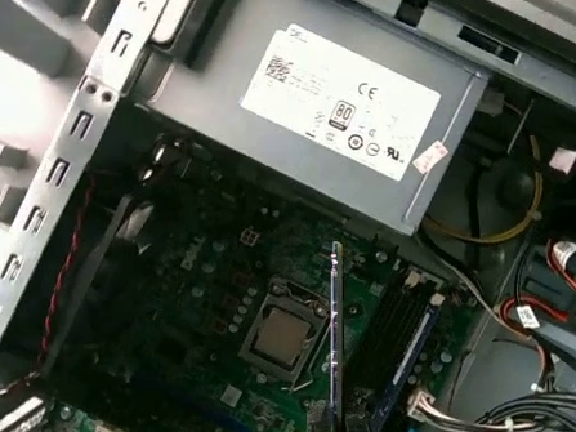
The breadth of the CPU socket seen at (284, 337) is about 5 centimetres.
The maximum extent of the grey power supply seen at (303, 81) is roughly 12 centimetres.
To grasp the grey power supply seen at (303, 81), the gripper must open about 8 centimetres.
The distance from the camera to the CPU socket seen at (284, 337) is 36 centimetres.
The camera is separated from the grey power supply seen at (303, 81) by 22 centimetres.
